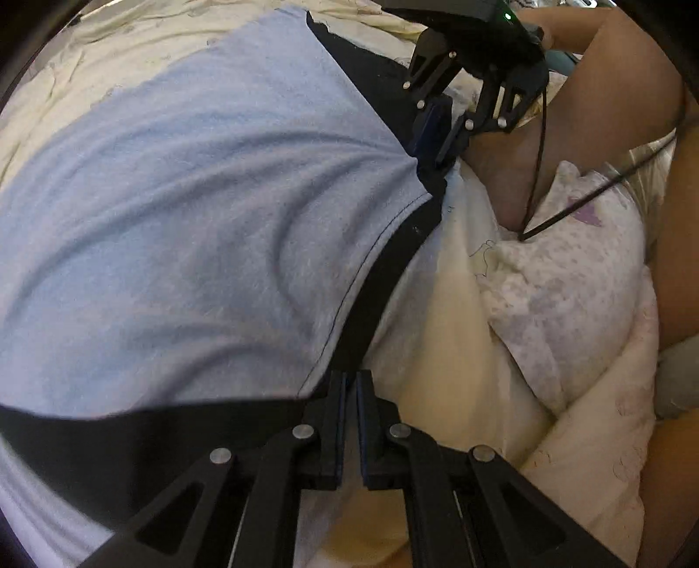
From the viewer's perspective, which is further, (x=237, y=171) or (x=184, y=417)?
(x=237, y=171)

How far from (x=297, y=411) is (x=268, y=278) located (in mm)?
65

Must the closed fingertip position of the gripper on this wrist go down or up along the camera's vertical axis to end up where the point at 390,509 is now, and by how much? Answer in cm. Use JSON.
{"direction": "down", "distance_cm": 6.5}

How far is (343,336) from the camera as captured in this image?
13.4 centimetres

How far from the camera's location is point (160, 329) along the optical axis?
0.337ft

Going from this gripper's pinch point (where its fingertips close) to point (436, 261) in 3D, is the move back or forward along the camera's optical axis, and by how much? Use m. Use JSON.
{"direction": "forward", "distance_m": 0.036}

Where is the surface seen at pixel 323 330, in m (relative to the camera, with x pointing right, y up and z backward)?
(-0.014, -0.013, -0.134)

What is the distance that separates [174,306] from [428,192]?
0.630 ft

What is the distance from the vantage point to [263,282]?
0.126 meters

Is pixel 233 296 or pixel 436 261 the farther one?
pixel 436 261

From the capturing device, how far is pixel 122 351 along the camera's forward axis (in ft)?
0.294

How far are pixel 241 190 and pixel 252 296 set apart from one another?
6.7cm

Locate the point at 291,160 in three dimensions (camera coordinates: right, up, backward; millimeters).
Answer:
(-39, 95, -157)

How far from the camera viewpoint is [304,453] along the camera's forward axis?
0.230ft

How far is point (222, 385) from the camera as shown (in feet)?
0.351

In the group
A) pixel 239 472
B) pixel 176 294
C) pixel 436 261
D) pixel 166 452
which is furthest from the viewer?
pixel 436 261

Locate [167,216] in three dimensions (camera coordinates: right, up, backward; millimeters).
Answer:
(-101, 48, -117)

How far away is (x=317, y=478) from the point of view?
6.2 centimetres

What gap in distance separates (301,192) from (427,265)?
0.091 meters

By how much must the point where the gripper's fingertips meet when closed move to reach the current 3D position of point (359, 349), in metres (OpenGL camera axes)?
(0.004, 0.013, -0.002)

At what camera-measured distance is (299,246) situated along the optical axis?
0.142m

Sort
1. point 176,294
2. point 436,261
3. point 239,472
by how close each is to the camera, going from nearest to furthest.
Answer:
point 239,472 → point 176,294 → point 436,261

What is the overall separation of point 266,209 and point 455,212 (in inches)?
5.45

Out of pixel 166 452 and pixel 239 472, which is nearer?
pixel 239 472

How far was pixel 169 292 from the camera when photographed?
0.109 meters

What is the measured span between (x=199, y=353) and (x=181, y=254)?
0.173 feet

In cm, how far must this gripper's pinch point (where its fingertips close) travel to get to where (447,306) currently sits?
7.2
